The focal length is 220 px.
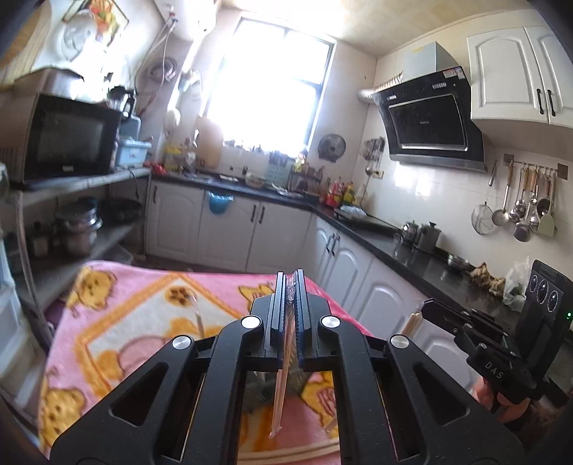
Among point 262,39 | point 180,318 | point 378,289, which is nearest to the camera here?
point 180,318

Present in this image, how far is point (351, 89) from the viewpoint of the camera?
2013mm

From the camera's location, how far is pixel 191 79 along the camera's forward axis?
1509mm

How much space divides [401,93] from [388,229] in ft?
3.07

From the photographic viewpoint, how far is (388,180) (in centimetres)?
169.3

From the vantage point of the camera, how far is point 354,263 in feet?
3.54

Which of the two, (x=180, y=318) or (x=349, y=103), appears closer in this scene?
(x=180, y=318)

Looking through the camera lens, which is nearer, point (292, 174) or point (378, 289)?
point (378, 289)

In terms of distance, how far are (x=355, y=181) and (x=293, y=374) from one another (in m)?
2.13

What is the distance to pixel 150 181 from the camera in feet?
4.36

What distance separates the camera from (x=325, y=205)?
6.167 ft

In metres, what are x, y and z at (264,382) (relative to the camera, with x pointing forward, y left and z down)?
(0.252, 0.029, 0.215)

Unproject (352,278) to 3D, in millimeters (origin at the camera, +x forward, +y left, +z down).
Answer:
(1072, -341, 254)

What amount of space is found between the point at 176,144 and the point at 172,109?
14.15 inches

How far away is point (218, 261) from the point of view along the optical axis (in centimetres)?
165.2

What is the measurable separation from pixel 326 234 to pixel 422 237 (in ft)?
2.04

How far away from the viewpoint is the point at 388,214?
1638 mm

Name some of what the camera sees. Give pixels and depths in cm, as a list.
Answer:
- fleecy pink blanket [136, 332]: 34.7 cm
- grey woven basket [258, 390]: 24.7 cm
